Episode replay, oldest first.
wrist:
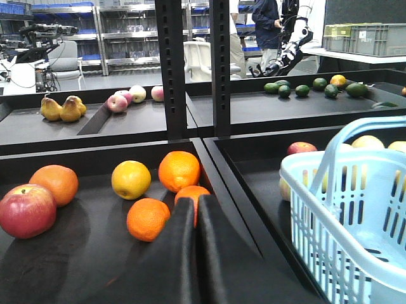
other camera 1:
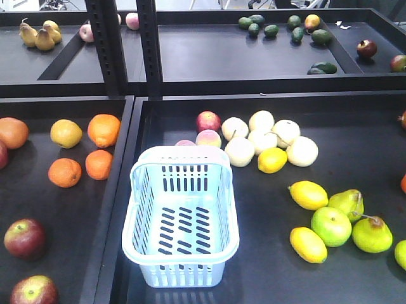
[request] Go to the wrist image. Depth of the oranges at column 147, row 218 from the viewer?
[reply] roughly 1.7 feet
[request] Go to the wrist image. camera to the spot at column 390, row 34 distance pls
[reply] roughly 7.2 feet
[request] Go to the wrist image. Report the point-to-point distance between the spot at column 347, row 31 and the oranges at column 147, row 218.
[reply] roughly 8.6 feet
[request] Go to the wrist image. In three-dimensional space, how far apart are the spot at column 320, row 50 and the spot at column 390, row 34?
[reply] roughly 2.6 feet
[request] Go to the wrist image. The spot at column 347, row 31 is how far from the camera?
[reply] roughly 8.4 feet
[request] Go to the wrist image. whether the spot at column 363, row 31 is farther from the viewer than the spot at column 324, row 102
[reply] yep
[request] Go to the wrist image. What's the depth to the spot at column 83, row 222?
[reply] roughly 2.1 feet
